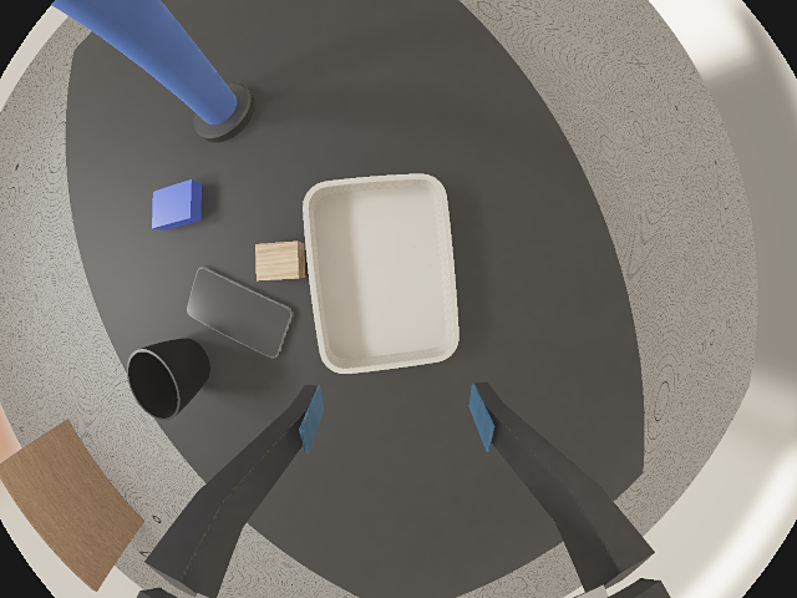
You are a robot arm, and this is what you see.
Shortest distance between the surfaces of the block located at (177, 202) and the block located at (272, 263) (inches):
4
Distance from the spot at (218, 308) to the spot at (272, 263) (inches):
4
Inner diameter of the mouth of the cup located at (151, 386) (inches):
3
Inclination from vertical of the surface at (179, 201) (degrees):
90
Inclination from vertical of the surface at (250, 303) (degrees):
90
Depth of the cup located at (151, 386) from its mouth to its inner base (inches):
3
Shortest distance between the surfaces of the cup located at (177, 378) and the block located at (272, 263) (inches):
5
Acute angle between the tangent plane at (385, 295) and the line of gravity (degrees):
90
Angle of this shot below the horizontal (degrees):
81
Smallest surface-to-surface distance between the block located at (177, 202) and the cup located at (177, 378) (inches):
6
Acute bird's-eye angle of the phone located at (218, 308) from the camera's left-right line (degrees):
24
